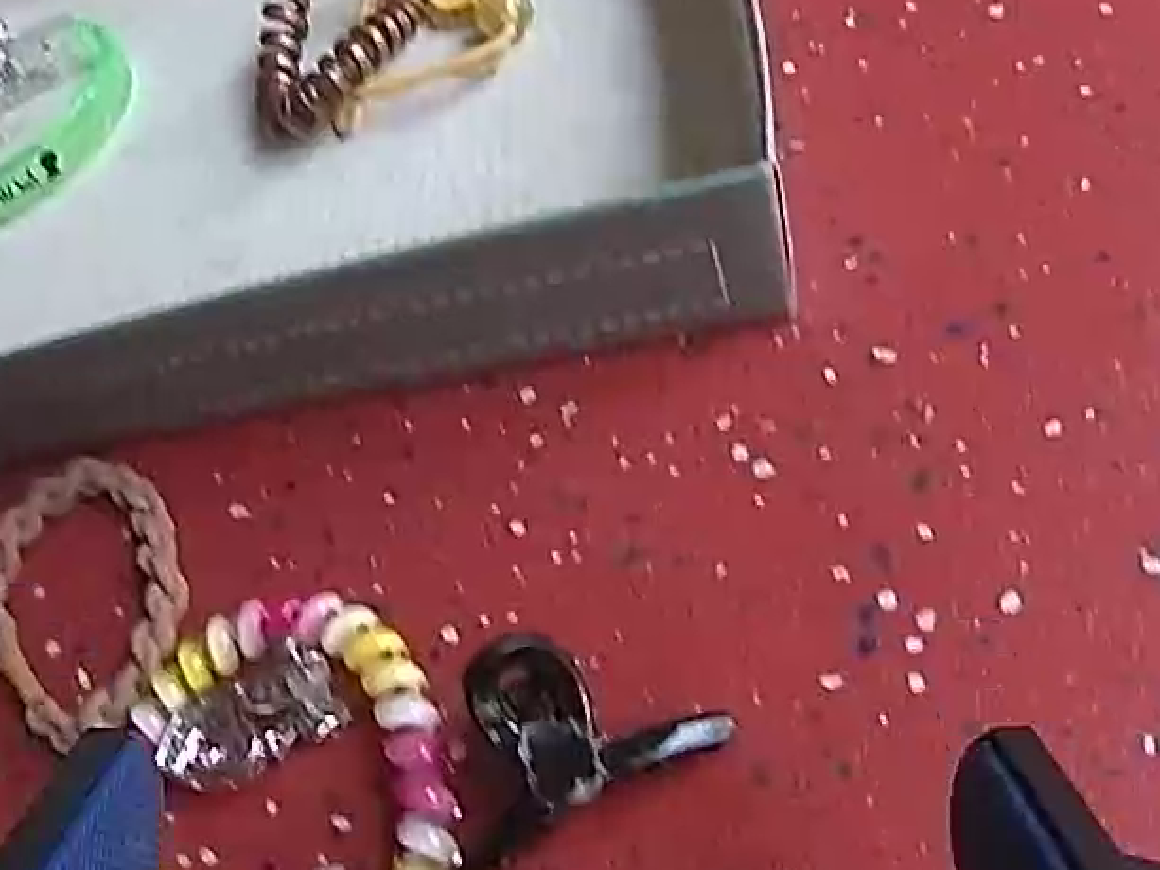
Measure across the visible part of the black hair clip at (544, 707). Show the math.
True span ≈ 2.5 cm
Opposite edges: (502, 635), (597, 796)
Span in pixels = √((597 - 502)² + (796 - 635)²) = 187 px
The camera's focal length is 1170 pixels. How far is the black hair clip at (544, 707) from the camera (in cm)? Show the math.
Depth = focal length × true span / span in pixels = 1170 × 2.5 / 187 = 15.6 cm
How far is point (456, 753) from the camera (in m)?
0.17
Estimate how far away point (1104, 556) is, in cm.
15.9
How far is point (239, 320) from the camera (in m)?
0.19
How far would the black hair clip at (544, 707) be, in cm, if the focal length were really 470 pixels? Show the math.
Depth = focal length × true span / span in pixels = 470 × 2.5 / 187 = 6.3 cm
